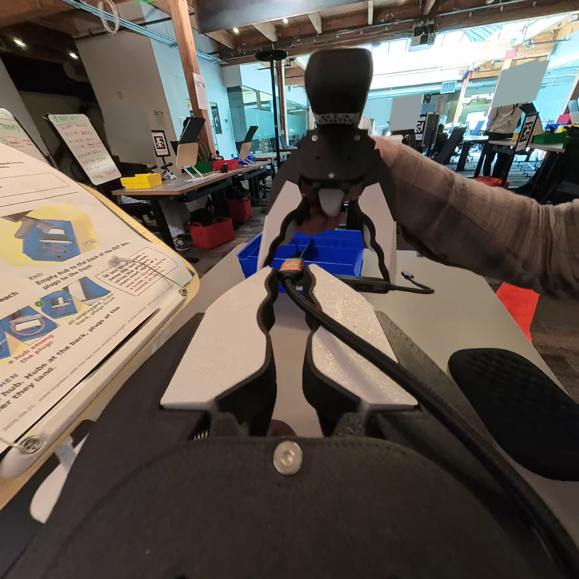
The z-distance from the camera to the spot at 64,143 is 116.9 centimeters.
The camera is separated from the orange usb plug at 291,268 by 13.6 centimeters.
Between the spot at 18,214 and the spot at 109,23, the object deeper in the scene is the spot at 109,23.
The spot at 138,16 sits 484.5 centimeters from the camera.
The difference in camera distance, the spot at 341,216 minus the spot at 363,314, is 22.2 centimeters.
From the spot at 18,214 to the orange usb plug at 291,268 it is 32.3 centimeters.
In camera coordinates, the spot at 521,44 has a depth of 486.2 centimeters.
